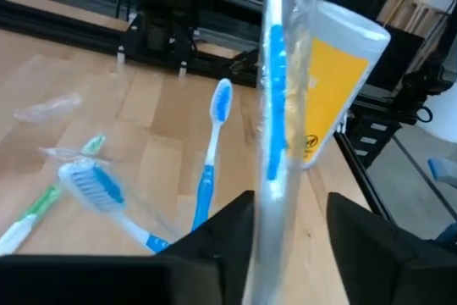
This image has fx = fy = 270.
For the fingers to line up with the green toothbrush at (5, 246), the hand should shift 9 inches to the left.
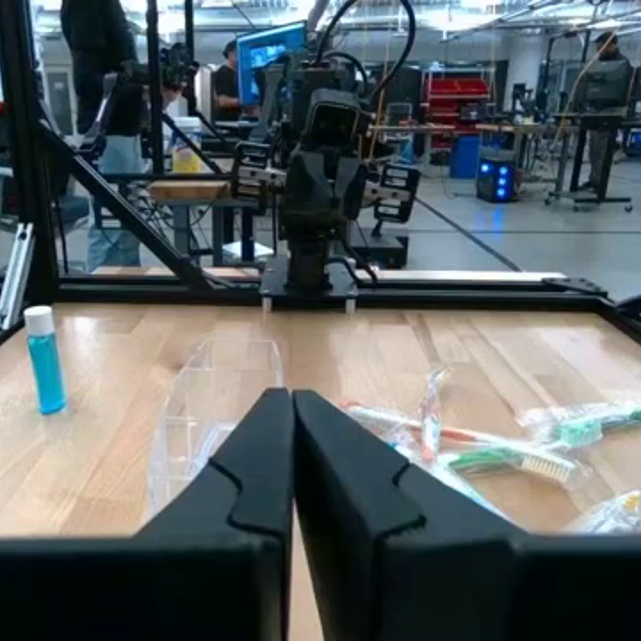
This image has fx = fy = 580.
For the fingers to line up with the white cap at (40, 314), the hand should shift 7 inches to the left.
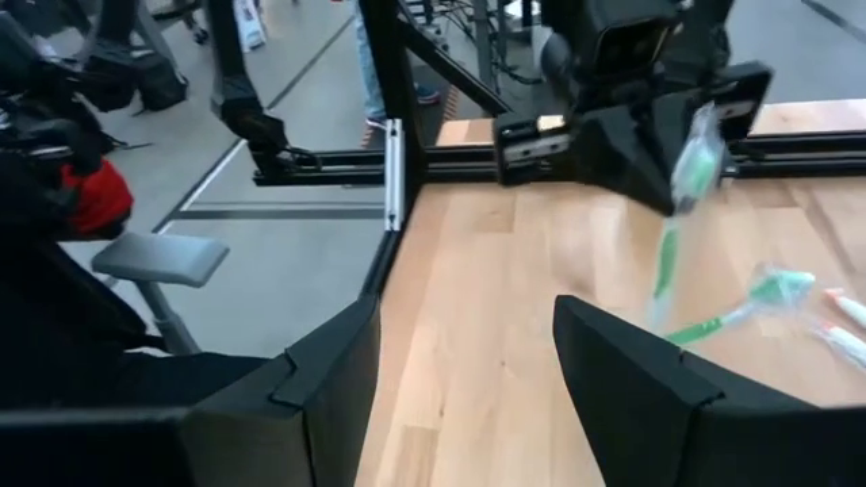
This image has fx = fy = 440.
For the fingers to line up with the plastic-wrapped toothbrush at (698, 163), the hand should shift 5 inches to the right.
